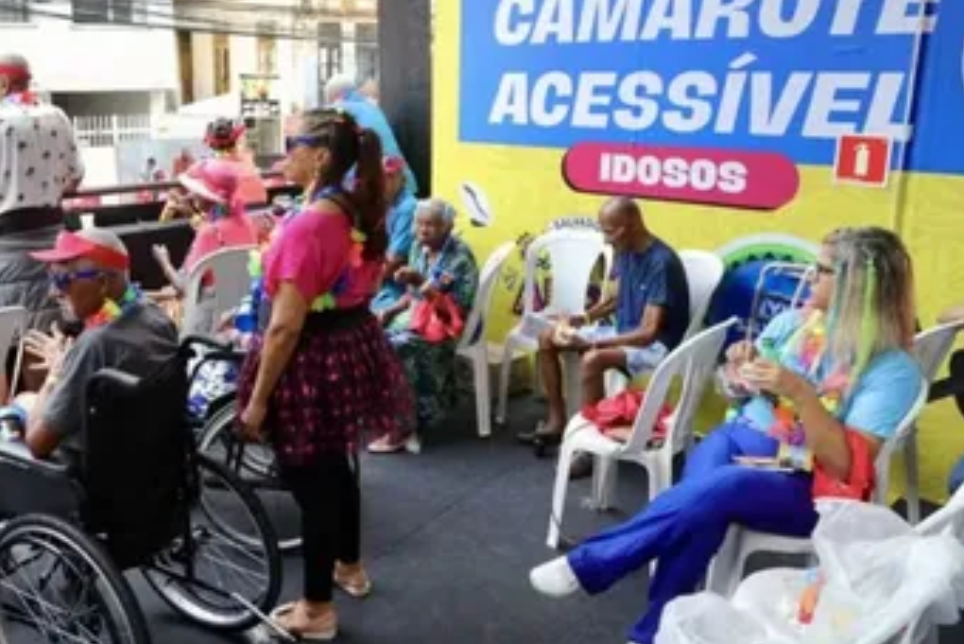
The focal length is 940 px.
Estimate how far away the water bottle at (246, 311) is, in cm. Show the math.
Edge pixels: (252, 287), (244, 334)
Actual size ≈ 16.7 cm
Size in the image = √((252 − 244)² + (334 − 287)²) = 48 px
Depth = focal length × actual size ÷ size in the image = 940 × 16.7 ÷ 48 = 327.0 cm
